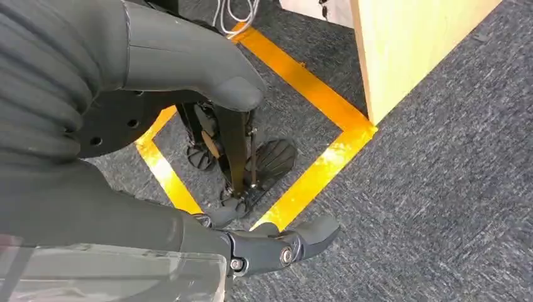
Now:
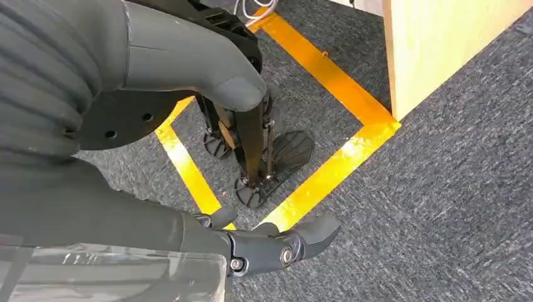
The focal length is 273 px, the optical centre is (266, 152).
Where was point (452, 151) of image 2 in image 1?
[427, 151]
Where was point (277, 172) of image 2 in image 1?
[262, 181]
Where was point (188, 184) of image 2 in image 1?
[172, 198]
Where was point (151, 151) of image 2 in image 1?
[132, 167]
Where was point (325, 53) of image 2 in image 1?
[303, 63]
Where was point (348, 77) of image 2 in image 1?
[326, 86]
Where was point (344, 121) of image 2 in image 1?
[324, 127]
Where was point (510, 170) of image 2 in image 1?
[479, 166]
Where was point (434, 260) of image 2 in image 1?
[417, 257]
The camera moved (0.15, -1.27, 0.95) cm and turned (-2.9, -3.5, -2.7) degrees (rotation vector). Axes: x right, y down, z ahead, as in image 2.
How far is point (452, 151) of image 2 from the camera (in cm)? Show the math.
Same point in image 1: (427, 151)
Lens distortion: small
Corrected for the turn = (427, 151) rotated by (2.9, 3.5, 2.7) degrees = (451, 145)
Disparity in y = 145 − 151 = -6 px, too small to triangulate
Depth by eye ≈ 56.1 cm
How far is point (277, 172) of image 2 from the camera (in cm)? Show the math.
Same point in image 1: (262, 181)
Lens distortion: small
Corrected for the turn = (262, 181) rotated by (2.9, 3.5, 2.7) degrees = (278, 167)
Disparity in y = 167 − 172 = -5 px, too small to triangulate
Depth by eye ≈ 69.5 cm
